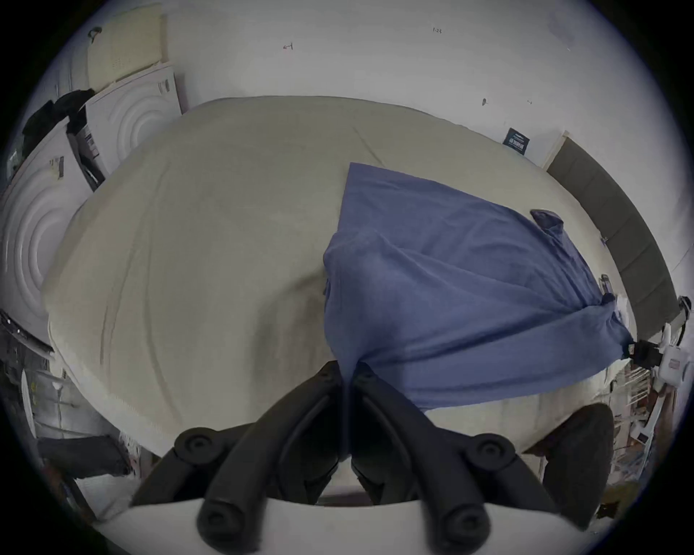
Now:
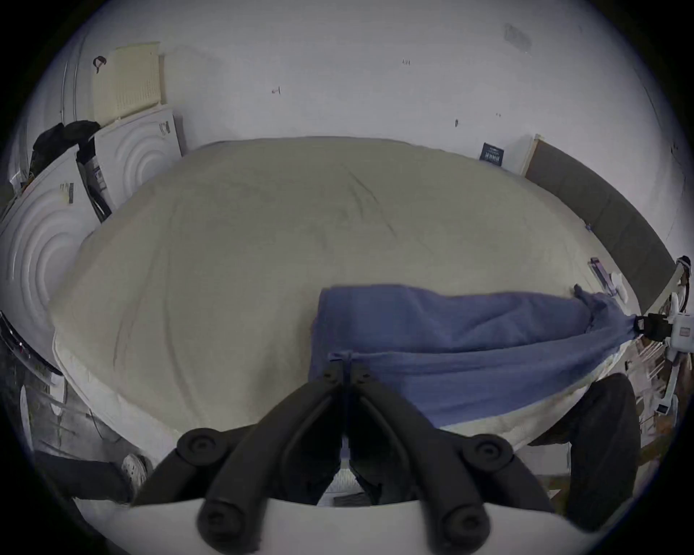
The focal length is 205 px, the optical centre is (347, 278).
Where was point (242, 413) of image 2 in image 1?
[222, 424]
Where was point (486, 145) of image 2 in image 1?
[512, 131]
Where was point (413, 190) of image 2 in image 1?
[432, 169]
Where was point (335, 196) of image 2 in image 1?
[341, 168]
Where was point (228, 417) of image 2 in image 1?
[209, 425]
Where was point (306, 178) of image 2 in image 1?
[311, 143]
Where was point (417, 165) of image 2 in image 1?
[437, 140]
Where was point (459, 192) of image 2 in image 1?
[482, 178]
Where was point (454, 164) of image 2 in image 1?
[476, 145]
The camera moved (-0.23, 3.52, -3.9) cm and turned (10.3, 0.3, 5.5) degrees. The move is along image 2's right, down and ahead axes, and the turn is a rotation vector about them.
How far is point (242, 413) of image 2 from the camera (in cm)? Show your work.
Same point in image 1: (222, 424)
Lens distortion: too large to triangulate
Estimated depth ~ 13.6 cm
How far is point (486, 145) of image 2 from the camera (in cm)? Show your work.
Same point in image 1: (512, 131)
Lens distortion: too large to triangulate
Estimated depth ~ 88.9 cm
